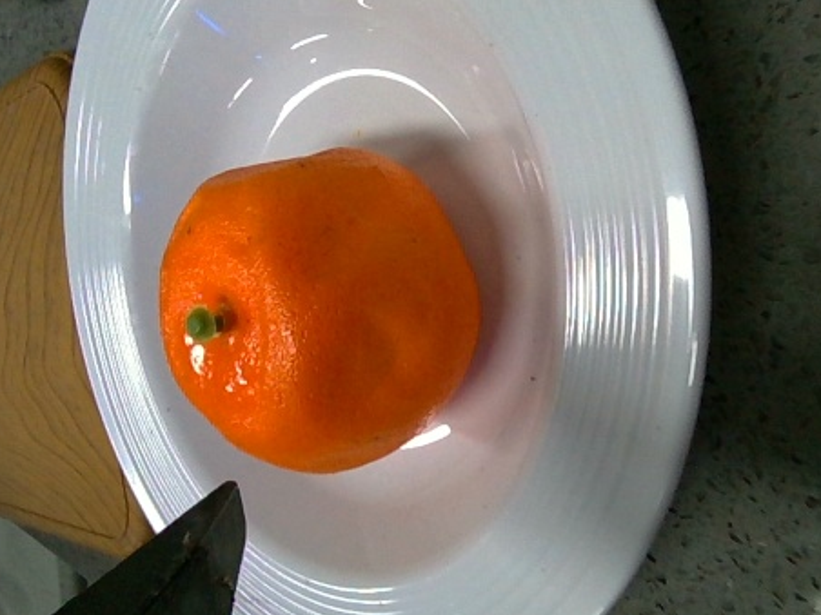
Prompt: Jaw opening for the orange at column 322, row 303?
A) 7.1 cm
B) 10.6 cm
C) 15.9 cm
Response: A)

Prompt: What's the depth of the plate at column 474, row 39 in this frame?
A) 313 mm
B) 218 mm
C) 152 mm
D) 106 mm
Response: C)

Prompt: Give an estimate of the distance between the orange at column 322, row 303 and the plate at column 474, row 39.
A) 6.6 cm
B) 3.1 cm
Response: A)

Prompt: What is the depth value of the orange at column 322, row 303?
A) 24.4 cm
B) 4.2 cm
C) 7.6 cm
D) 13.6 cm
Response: D)

